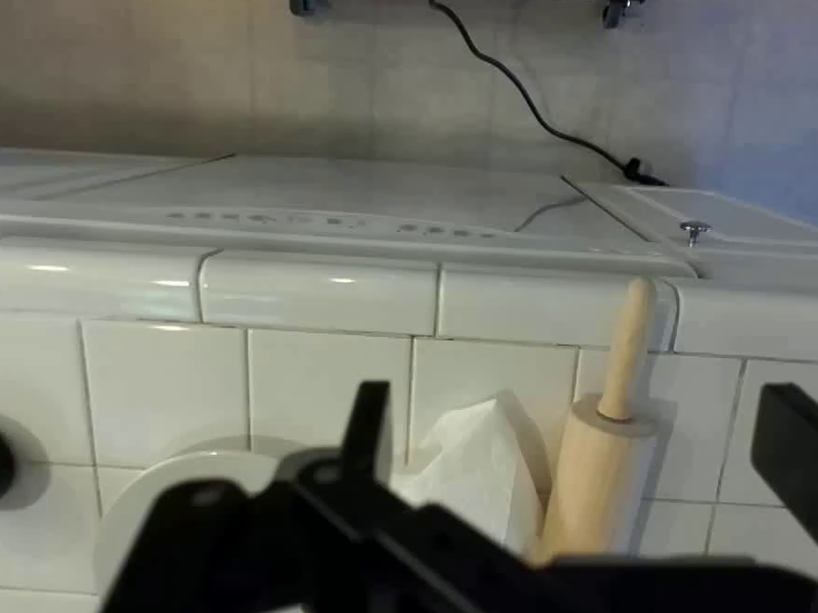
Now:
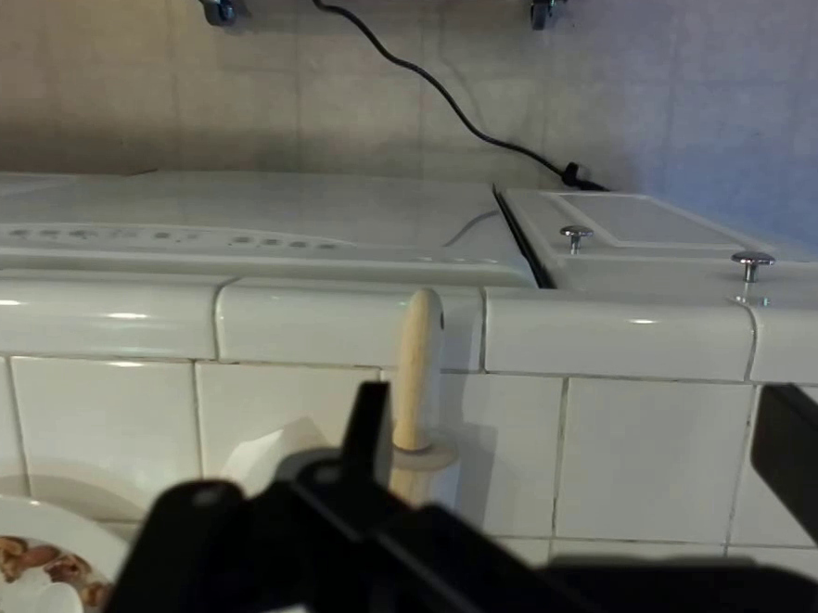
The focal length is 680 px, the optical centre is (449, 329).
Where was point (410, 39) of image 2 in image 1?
[483, 33]
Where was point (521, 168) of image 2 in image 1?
[585, 161]
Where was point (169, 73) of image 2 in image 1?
[247, 60]
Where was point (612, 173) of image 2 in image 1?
[672, 169]
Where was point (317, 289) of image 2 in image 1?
[527, 275]
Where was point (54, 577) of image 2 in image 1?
hidden
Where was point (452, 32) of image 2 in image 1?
[524, 28]
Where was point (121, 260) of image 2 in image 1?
[325, 244]
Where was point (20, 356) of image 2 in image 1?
[256, 328]
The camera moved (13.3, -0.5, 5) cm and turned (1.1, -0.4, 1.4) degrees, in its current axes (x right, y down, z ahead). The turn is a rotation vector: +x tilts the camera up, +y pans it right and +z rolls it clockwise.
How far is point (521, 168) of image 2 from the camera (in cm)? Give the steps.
Match in image 1: (585, 161)
Lens distortion: small
With the camera's turn undone = (585, 161) rotated by (-1.1, 0.4, -1.4) degrees = (585, 171)
Disparity in x = 585 - 521 = 64 px
Pixels from centre = 585 - 449 = 136 px
Depth = (focal length * move right - pixels from centre * move ahead) / disparity = (680 * 13.3 - 136 * 5) / 64 = (9044 - 680) / 64 = 8364 / 64 = 130.7 cm
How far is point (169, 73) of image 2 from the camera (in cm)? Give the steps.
Match in image 1: (247, 60)
Lens distortion: small
With the camera's turn undone = (247, 60) rotated by (-1.1, 0.4, -1.4) degrees = (247, 80)
Disparity in x = 247 - 169 = 78 px
Pixels from centre = 247 - 449 = -202 px
Depth = (focal length * move right - pixels from centre * move ahead) / disparity = (680 * 13.3 - (-202) * 5) / 78 = (9044 - (-1010)) / 78 = 10054 / 78 = 128.9 cm
